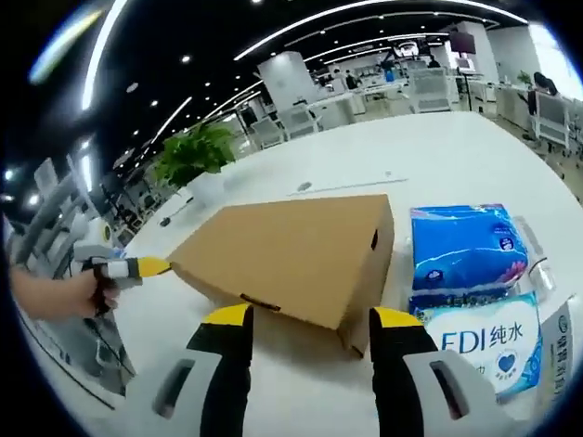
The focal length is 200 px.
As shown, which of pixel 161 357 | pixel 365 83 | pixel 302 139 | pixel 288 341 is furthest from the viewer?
pixel 365 83

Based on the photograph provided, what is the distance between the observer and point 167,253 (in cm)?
58.0

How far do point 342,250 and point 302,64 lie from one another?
20.090 feet

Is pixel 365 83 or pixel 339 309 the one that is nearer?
pixel 339 309

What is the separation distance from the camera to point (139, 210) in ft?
13.694

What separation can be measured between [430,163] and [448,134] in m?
0.240

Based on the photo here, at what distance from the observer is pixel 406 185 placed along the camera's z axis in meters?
0.334

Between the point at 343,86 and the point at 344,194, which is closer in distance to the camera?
the point at 344,194

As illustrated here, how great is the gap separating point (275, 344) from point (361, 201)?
0.637 ft

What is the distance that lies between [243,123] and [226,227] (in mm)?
6365

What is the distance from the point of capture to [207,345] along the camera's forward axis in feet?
0.224

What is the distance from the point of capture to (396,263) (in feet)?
0.724

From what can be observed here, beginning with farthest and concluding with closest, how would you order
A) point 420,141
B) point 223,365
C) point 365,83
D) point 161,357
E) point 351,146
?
point 365,83 > point 351,146 > point 420,141 > point 161,357 > point 223,365

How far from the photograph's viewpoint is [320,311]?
0.102 meters

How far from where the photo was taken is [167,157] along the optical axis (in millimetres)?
612

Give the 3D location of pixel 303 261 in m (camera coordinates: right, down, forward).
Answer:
(0.009, 0.032, 0.143)

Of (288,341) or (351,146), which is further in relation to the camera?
(351,146)

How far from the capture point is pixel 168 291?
1.294 feet

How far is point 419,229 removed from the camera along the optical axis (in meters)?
0.170

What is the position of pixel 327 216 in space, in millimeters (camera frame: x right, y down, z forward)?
(33, -2, 180)

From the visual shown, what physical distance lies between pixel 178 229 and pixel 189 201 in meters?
0.348

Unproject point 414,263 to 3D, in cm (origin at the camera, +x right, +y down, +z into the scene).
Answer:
(11.1, 4.0, 14.9)

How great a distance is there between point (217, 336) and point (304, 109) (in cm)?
297.4
